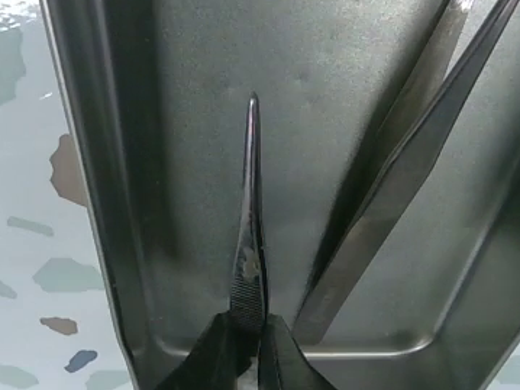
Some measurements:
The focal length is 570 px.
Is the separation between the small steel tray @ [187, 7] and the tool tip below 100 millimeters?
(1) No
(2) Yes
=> 2
